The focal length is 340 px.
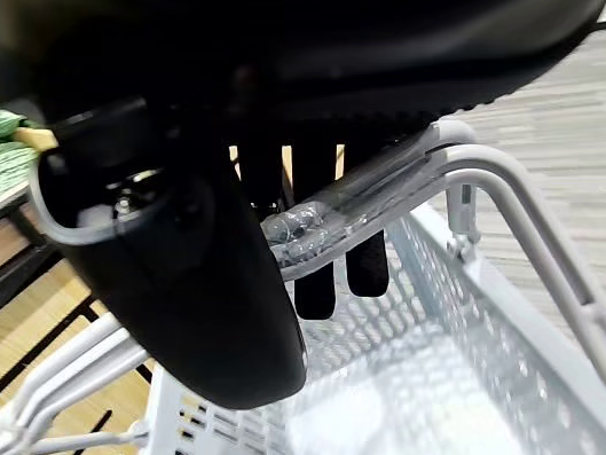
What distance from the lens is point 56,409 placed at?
12.6 cm

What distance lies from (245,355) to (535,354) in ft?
0.693

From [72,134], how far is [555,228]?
125 mm

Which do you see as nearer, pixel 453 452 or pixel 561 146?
pixel 453 452

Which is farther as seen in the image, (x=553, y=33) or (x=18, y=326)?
(x=18, y=326)

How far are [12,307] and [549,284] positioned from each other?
55.1 cm

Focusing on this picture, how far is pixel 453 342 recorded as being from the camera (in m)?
0.364

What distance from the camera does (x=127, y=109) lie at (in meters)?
0.044

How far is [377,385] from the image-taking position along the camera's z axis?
0.370 metres

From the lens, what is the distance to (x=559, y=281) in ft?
0.369

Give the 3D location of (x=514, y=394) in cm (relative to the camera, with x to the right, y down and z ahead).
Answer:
(16.4, 13.0, 26.8)

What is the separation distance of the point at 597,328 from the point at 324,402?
32.1 cm

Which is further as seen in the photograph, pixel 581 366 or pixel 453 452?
pixel 453 452

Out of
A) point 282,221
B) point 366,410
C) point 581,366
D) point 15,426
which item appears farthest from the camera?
point 366,410

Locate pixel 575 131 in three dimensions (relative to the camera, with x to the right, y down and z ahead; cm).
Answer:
(101.3, -35.5, 136.7)

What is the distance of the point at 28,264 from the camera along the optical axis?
433 mm

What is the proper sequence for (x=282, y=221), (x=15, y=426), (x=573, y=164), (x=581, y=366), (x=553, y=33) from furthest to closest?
(x=573, y=164)
(x=581, y=366)
(x=15, y=426)
(x=282, y=221)
(x=553, y=33)

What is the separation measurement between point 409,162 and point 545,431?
0.252 metres

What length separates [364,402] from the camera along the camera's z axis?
14.29 inches

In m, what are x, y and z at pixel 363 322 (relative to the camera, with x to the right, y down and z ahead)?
(0.071, 0.112, 0.402)

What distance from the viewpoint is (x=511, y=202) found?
0.347 feet

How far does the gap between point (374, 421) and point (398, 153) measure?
33.6 centimetres

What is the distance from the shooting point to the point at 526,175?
10.6 cm
